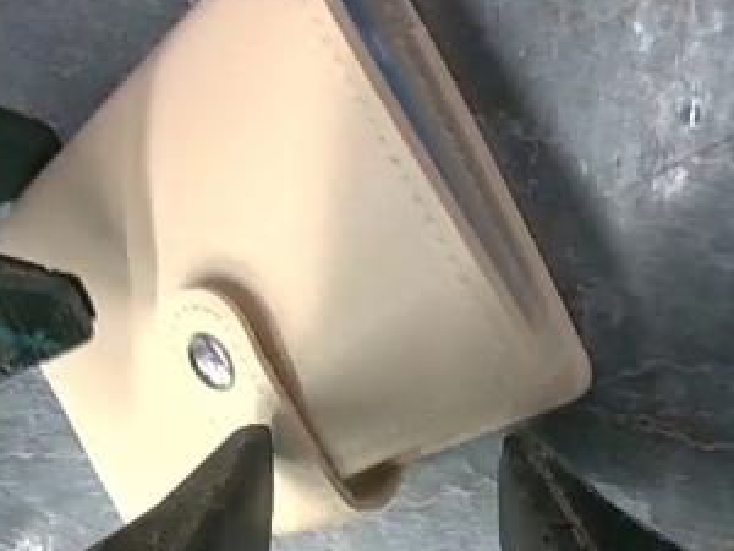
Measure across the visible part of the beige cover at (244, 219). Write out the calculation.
Physical size ≈ 7.9 cm
Edge pixels: (157, 51), (389, 496)
Apparent size = √((389 - 157)² + (496 - 51)²) = 502 px
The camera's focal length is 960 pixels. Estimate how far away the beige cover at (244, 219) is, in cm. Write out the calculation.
Depth = focal length · physical size / apparent size = 960 · 7.9 / 502 = 15.1 cm
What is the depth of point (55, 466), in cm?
23.6
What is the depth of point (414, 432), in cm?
13.9
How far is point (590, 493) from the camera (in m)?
0.11
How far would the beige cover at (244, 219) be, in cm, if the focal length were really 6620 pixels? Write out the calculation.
Depth = focal length · physical size / apparent size = 6620 · 7.9 / 502 = 104.2 cm
